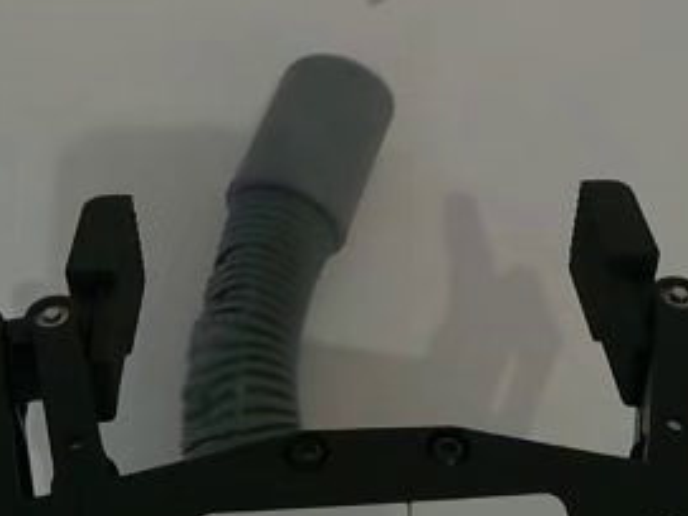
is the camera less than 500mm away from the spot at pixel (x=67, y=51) yes
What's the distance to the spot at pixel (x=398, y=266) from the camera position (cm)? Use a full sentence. From the viewpoint of this photo, the spot at pixel (x=398, y=266) is 22.3cm away.
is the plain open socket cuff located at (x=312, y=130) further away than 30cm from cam no
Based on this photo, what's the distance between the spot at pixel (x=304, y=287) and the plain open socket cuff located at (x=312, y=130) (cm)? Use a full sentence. The Euclidean distance from the spot at pixel (x=304, y=287) to the plain open socket cuff located at (x=312, y=130) measures 3.6cm.
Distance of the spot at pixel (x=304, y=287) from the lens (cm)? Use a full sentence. Measured from the camera, the spot at pixel (x=304, y=287) is 19.9cm away.
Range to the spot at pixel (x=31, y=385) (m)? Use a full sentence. Seen from the camera, the spot at pixel (x=31, y=385) lies at a depth of 0.148m.
